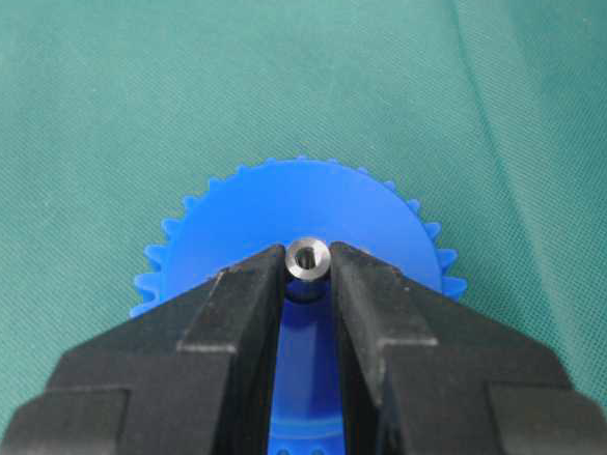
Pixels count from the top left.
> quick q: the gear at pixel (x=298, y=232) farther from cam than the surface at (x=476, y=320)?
Yes
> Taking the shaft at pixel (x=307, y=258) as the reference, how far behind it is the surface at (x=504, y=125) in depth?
The surface at (x=504, y=125) is farther by 6.3 cm.
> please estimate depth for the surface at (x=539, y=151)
Its depth is about 22.8 cm.
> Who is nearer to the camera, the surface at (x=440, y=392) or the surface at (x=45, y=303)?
Going with the surface at (x=440, y=392).
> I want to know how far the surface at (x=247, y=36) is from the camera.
Roughly 24.5 cm.
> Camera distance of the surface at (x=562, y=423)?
Somewhere near 7.3 cm.
